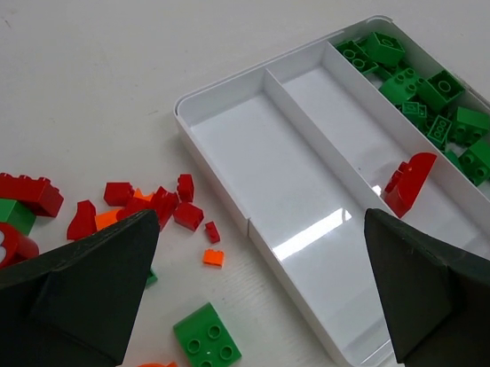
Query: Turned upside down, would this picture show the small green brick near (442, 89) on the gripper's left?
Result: Yes
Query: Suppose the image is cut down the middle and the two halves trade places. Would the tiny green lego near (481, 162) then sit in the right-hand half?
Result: No
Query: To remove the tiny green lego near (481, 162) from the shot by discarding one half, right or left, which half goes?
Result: Right
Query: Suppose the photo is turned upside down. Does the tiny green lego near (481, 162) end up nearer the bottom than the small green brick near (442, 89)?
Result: No
